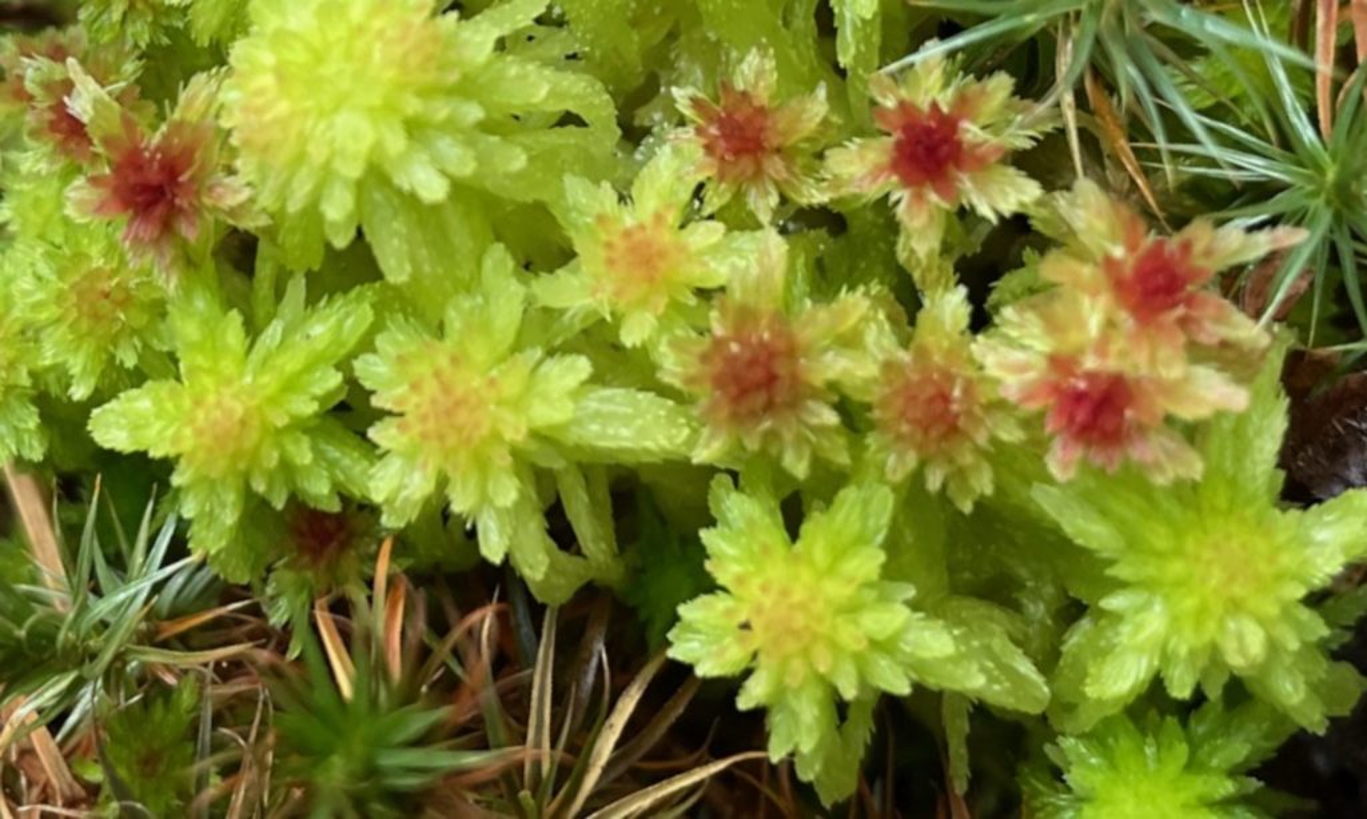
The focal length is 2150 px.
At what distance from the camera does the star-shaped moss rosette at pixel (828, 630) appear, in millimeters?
Around 111 mm.
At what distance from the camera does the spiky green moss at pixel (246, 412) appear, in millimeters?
Around 118 mm.
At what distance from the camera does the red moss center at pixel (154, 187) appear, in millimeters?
Around 120 mm.
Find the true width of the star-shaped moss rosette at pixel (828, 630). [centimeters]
Around 1.5 cm.
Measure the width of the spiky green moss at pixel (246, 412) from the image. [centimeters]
Around 1.4 cm.
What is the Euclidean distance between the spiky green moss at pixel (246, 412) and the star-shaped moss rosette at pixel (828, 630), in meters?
Around 0.034 m.
